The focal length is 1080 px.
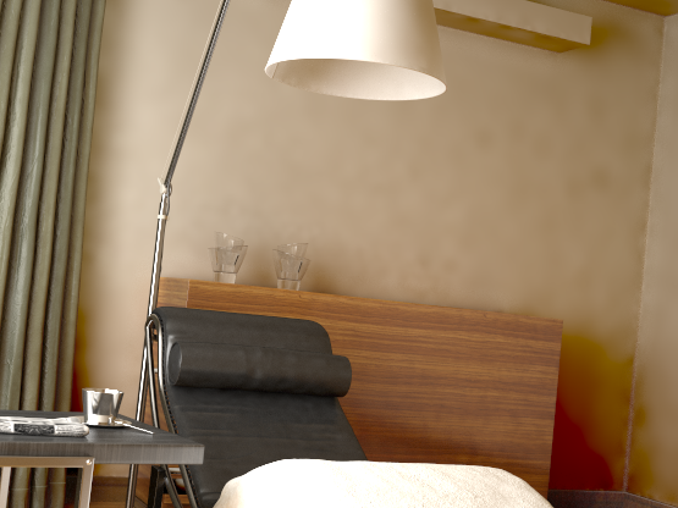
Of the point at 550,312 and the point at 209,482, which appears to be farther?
the point at 550,312

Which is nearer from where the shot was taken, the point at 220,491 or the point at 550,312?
the point at 220,491

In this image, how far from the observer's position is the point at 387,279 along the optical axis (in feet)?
15.6

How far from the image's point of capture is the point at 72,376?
3947 mm

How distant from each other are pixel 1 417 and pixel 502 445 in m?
2.60

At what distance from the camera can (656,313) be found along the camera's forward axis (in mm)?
5258

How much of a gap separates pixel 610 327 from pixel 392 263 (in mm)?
1242

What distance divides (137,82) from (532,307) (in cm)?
211

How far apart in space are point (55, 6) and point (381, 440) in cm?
204

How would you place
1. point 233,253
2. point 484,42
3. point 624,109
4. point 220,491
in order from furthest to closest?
point 624,109 → point 484,42 → point 233,253 → point 220,491

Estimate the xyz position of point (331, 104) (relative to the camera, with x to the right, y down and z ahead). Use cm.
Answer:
(-3, -65, 465)

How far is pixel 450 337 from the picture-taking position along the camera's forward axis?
4.39 m

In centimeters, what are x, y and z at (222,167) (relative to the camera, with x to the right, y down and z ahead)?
(-48, -36, 444)

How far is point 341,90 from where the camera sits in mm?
2871

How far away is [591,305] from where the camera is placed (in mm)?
5240

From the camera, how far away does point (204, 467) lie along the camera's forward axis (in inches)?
115

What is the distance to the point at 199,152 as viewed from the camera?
14.4 feet

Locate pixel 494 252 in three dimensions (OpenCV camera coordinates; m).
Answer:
(0.72, -0.01, 5.00)

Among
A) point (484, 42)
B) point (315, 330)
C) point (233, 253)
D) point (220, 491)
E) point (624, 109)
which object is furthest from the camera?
point (624, 109)

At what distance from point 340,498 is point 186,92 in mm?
2562

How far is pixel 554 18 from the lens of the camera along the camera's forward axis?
4.86 m

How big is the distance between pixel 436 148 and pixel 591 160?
868mm

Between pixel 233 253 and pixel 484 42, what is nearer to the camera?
pixel 233 253
